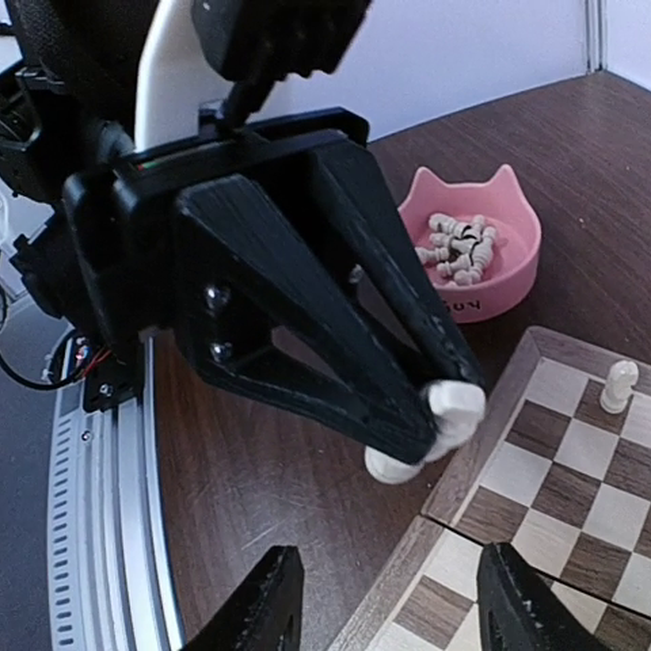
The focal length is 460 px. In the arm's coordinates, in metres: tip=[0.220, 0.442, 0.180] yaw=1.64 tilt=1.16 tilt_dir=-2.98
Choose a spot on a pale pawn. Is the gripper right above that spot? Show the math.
Pale pawn: pixel (623, 379)
Spot straight below the gripper: (453, 619)
Error right in the image ≈ 0.104 m
Error up in the image ≈ 0.103 m
Image right, in the arm's axes = (cos(yaw), sin(yaw)) = (cos(1.64), sin(1.64)) = (-0.069, 0.998)
Image up, in the arm's axes = (-sin(yaw), cos(yaw)) = (-0.998, -0.069)
Move = error right * image right + error up * image up = 0.104 * (-0.069, 0.998) + 0.103 * (-0.998, -0.069) = (-0.110, 0.097) m
Goal = tip + move = (0.220, 0.442) + (-0.110, 0.097) = (0.110, 0.539) m
Distance to move = sqrt((-0.110)^2 + 0.097^2) = 0.147 m
Lined up (within 0.02 m)? 0.147 >= 0.02, so no
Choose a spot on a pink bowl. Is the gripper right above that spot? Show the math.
Pink bowl: pixel (499, 200)
Spot straight below the gripper: (453, 619)
Error right in the image ≈ 0.073 m
Error up in the image ≈ 0.308 m
Image right, in the arm's axes = (cos(yaw), sin(yaw)) = (cos(1.64), sin(1.64)) = (-0.069, 0.998)
Image up, in the arm's axes = (-sin(yaw), cos(yaw)) = (-0.998, -0.069)
Move = error right * image right + error up * image up = 0.073 * (-0.069, 0.998) + 0.308 * (-0.998, -0.069) = (-0.312, 0.052) m
Goal = tip + move = (0.220, 0.442) + (-0.312, 0.052) = (-0.092, 0.494) m
Distance to move = sqrt((-0.312)^2 + 0.052^2) = 0.316 m
Lined up (within 0.02 m)? 0.316 >= 0.02, so no
